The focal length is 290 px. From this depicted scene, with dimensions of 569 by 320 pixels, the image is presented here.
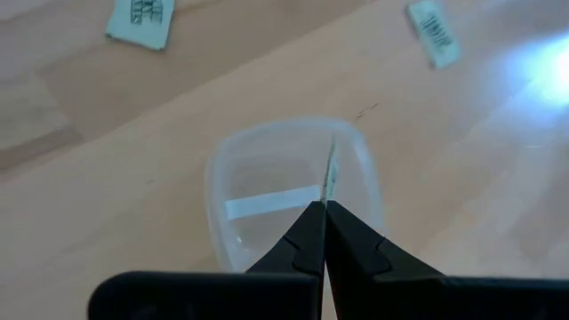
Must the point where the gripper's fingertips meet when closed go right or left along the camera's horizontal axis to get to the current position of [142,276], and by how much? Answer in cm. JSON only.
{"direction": "left", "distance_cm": 2.8}

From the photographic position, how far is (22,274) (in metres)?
0.145

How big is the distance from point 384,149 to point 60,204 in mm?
215

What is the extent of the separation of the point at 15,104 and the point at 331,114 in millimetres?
189

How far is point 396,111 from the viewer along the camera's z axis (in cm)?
23.6

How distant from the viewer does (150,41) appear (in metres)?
0.178

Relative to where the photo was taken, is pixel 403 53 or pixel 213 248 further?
pixel 403 53

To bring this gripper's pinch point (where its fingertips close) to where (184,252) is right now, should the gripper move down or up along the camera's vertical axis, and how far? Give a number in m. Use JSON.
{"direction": "down", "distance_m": 0.034}

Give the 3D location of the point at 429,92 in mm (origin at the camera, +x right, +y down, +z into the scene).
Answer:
(126, -62, 252)

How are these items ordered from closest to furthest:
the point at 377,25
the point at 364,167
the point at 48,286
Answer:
the point at 48,286
the point at 364,167
the point at 377,25

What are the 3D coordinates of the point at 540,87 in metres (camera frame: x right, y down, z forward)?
(0.272, -0.080, 0.305)

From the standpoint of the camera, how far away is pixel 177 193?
17.3 cm

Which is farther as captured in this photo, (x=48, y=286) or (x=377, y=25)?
(x=377, y=25)

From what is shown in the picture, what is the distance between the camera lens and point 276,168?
19.6cm

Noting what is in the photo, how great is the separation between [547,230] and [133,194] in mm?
367

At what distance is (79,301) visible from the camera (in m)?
0.151

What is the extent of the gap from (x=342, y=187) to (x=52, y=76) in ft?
0.628

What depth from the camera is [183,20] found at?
7.38 inches

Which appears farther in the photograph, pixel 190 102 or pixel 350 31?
pixel 350 31

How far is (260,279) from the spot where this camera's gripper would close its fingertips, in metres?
0.076

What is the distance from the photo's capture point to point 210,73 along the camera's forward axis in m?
0.189

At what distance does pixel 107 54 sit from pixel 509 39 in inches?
14.55

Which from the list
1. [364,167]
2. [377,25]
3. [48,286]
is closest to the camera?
[48,286]

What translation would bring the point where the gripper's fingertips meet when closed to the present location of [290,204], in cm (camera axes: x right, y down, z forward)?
(-0.8, 1.0, 8.6)

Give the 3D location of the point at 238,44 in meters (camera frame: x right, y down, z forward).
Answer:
(-0.033, -0.081, 0.198)

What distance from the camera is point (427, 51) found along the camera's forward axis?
0.256 meters

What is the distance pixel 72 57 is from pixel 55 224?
94 mm
